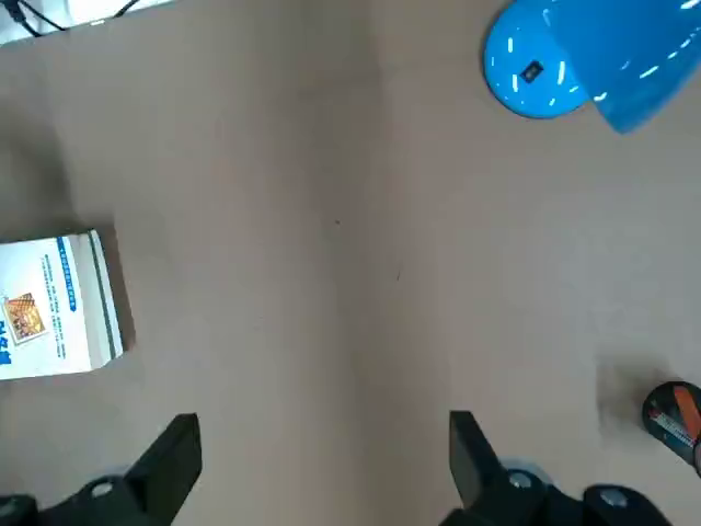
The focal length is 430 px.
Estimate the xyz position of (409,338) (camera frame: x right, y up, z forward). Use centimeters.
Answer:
(7.3, -9.3, 54.2)

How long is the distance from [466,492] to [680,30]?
0.23m

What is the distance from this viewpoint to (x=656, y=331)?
1.704ft

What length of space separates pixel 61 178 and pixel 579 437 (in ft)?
2.47

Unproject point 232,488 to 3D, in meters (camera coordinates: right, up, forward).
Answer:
(-0.165, -0.309, 0.583)

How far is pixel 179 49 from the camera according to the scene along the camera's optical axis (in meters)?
0.52

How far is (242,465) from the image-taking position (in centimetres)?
57.8

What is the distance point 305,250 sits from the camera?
53.8cm

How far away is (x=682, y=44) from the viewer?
0.20 meters

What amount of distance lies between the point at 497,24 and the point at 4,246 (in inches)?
25.14

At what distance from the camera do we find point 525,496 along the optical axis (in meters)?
0.09

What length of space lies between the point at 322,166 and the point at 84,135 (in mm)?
311

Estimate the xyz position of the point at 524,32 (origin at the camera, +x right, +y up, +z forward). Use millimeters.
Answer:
(194, 262, 474)

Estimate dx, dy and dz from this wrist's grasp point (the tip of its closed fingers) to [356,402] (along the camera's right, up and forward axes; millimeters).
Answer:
(15, -126, 400)

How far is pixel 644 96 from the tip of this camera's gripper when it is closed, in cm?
21.3

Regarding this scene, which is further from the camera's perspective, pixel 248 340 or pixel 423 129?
pixel 248 340

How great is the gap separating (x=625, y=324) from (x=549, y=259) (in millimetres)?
127

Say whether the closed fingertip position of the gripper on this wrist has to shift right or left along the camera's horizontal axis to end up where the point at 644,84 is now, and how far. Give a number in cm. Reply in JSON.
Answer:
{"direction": "right", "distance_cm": 15.1}

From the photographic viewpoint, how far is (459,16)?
494 mm

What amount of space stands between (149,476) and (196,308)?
47.7 centimetres

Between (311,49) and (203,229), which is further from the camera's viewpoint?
(203,229)

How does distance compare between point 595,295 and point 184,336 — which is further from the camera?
point 184,336

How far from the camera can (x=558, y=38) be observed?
19.9cm

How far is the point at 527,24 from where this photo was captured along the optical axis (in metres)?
0.47

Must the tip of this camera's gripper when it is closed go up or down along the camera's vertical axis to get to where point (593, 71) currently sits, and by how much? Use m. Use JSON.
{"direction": "up", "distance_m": 0.146}
